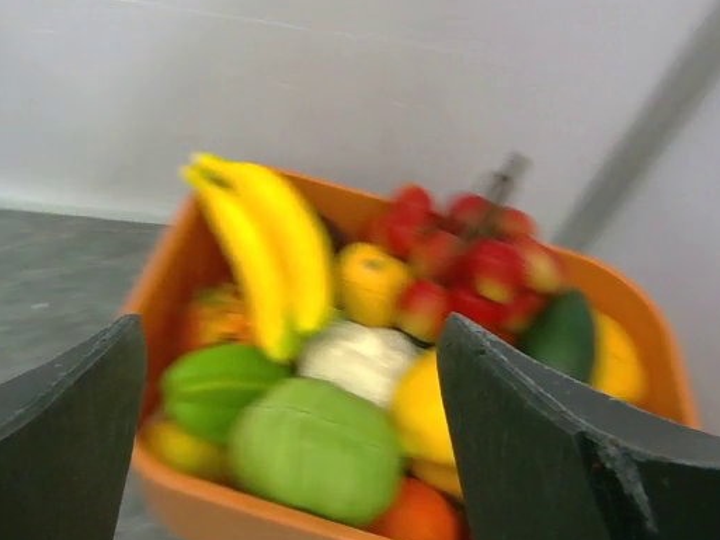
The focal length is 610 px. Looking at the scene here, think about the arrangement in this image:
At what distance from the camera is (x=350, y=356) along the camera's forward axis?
42.3cm

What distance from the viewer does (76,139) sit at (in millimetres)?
591

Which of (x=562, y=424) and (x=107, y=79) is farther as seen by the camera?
(x=107, y=79)

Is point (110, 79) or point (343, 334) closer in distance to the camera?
point (343, 334)

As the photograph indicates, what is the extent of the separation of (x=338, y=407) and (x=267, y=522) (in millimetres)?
72

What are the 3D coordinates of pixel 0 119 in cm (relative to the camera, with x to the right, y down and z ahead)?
(-35.8, -15.0, 56.6)

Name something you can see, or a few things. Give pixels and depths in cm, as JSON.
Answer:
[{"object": "green fruit", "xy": [316, 445], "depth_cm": 32.7}]

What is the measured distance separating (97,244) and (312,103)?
0.27 m

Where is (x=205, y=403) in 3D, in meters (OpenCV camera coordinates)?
(-0.097, 0.084, 0.375)

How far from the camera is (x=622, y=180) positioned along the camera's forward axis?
677 mm

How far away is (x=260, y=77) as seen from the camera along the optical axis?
0.57 m

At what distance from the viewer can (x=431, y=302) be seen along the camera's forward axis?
1.343ft

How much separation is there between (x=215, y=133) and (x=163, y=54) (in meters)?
0.10

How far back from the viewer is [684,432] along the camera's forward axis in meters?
0.08

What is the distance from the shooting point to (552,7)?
548 millimetres

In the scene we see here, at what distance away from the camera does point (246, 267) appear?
43.8 centimetres

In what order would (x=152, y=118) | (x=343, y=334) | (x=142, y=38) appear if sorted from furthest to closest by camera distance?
1. (x=152, y=118)
2. (x=142, y=38)
3. (x=343, y=334)

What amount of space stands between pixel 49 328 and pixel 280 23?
349mm
